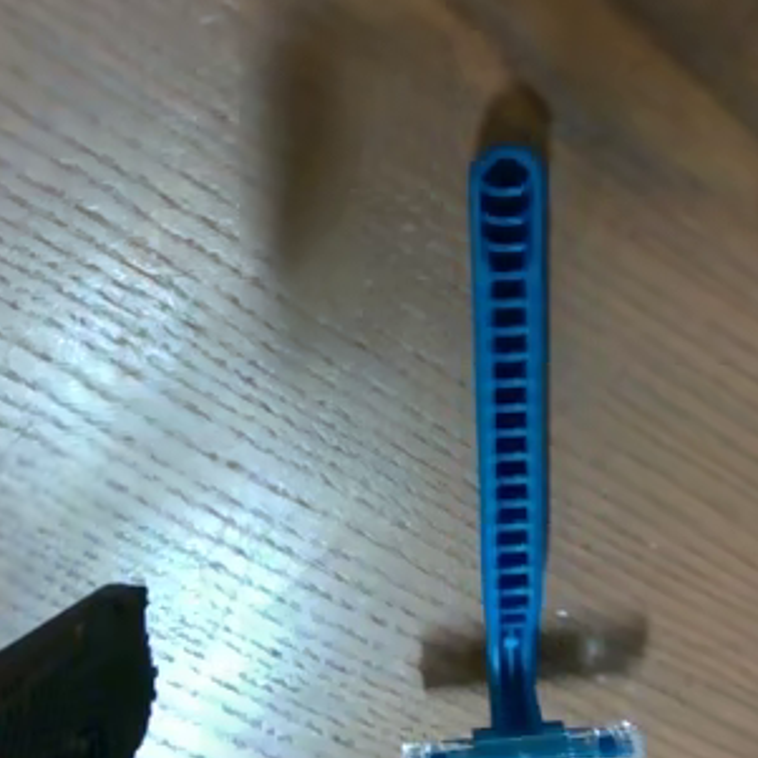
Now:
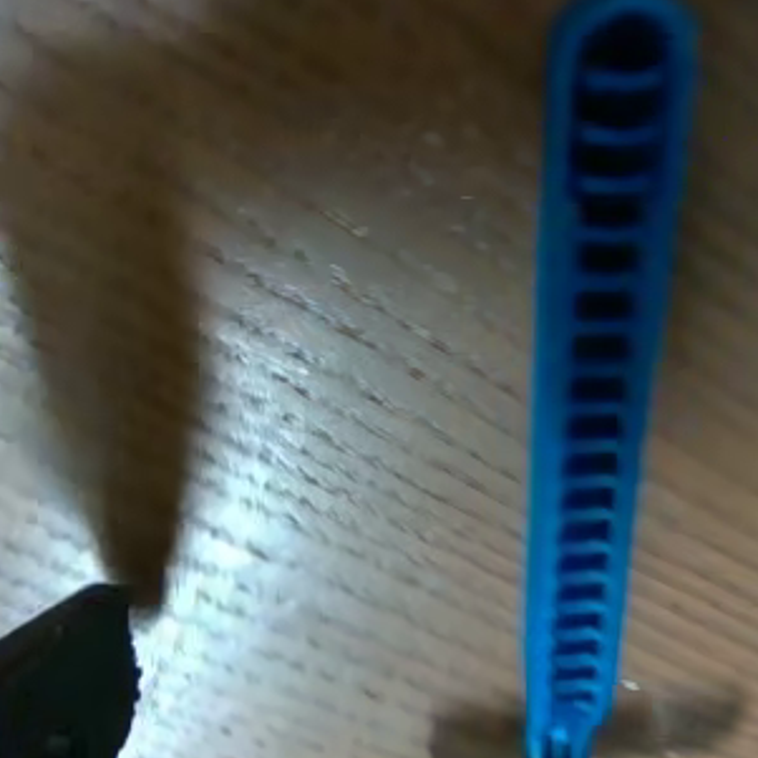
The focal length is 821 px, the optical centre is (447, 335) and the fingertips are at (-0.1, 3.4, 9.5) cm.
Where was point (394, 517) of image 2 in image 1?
[390, 475]
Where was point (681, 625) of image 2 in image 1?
[592, 561]
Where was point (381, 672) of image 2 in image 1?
[385, 601]
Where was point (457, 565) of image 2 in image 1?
[434, 512]
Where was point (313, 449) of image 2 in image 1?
[337, 424]
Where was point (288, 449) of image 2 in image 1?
[323, 425]
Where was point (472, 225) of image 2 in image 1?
[433, 277]
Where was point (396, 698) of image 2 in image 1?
[395, 624]
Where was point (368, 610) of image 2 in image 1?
[375, 548]
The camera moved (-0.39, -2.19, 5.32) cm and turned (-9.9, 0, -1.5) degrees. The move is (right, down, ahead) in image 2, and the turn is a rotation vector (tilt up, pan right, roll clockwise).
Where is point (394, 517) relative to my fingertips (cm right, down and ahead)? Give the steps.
Same point in image 1: (390, 475)
Lens distortion: small
Corrected for the turn = (390, 475) rotated by (9.9, 0, 1.5) degrees = (389, 330)
Disparity in y = 330 - 517 = -187 px
Pixels from centre = 330 - 335 = -5 px
Depth = (focal length · move down - pixels from centre · move ahead) / disparity = (821 · (-2.19) - (-5) · 5.32) / (-187) = (-1797.99 - (-26.6)) / (-187) = -1771.39 / (-187) = 9.5 cm
Right of the camera = (x - centre x) · depth / focal length = (394 - 447) · 9.5 / 821 = -0.6 cm
Down from the camera = (y - centre y) · depth / focal length = (517 - 335) · 9.5 / 821 = 2.1 cm
From the fingertips = (right, down, depth) - fingertips = (-0.6, 2.1, 9.5) - (-0.1, 3.4, 9.5) = (-0.5, -1.3, 0.0) cm
Between the fingers? maybe
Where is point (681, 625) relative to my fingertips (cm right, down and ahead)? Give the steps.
Same point in image 1: (592, 561)
Lens distortion: small
Corrected for the turn = (592, 561) rotated by (9.9, 0, 1.5) degrees = (583, 417)
Disparity in y = 417 - 625 = -208 px
Pixels from centre = 417 - 335 = 82 px
Depth = (focal length · move down - pixels from centre · move ahead) / disparity = (821 · (-2.19) - 82 · 5.32) / (-208) = (-1797.99 - 436.24) / (-208) = -2234.23 / (-208) = 10.7 cm
Right of the camera = (x - centre x) · depth / focal length = (681 - 447) · 10.7 / 821 = 3.0 cm
Down from the camera = (y - centre y) · depth / focal length = (625 - 335) · 10.7 / 821 = 3.8 cm
From the fingertips = (right, down, depth) - fingertips = (3.0, 3.8, 10.7) - (-0.1, 3.4, 9.5) = (3.1, 0.4, 1.2) cm
Between the fingers? maybe
